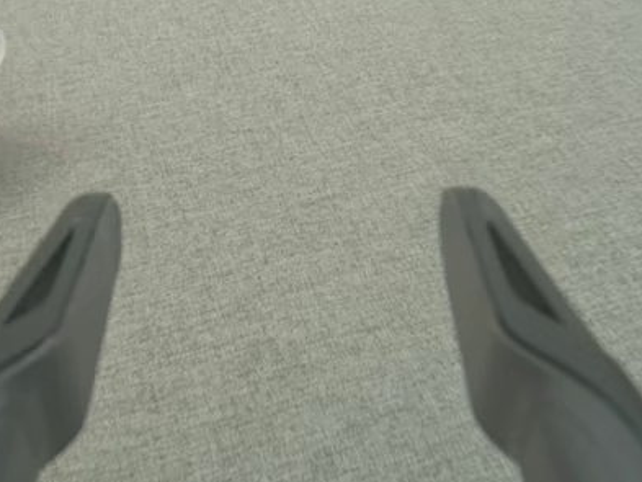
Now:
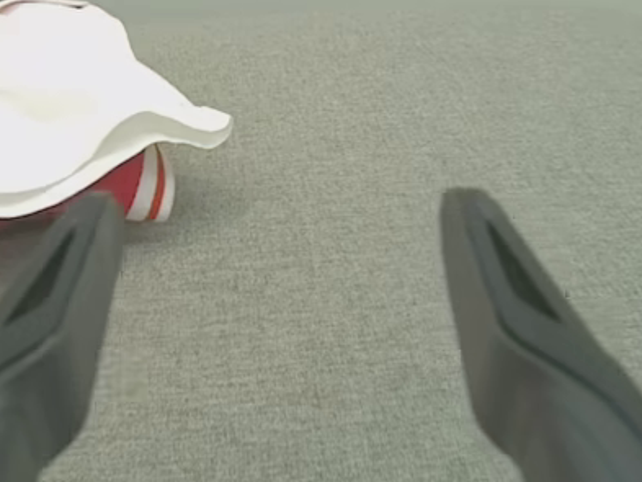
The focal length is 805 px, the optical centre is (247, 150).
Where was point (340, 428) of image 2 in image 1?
[183, 435]
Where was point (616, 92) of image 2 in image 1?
out of view
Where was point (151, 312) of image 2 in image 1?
out of view
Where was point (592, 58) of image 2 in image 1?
out of view
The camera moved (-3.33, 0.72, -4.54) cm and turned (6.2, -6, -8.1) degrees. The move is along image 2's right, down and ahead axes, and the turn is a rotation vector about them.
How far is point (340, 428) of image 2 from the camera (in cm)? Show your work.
In image 1: (183, 435)
Lens distortion: small
Without the rotation = (183, 435) rotated by (-6.2, 6, 8.1) degrees = (219, 529)
Parallax in x = 219 - 340 = -121 px
Pixels from centre = 219 - 247 = -28 px
Depth = (focal length * move right - pixels from centre * move ahead) / parallax = (805 * (-3.33) - (-28) * (-4.54)) / (-121) = (-2680.65 - 127.12) / (-121) = -2807.77 / (-121) = 23.2 cm
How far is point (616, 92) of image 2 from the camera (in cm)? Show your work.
In image 1: out of view, so can't triangulate
Depth by eye ~ 40.2 cm
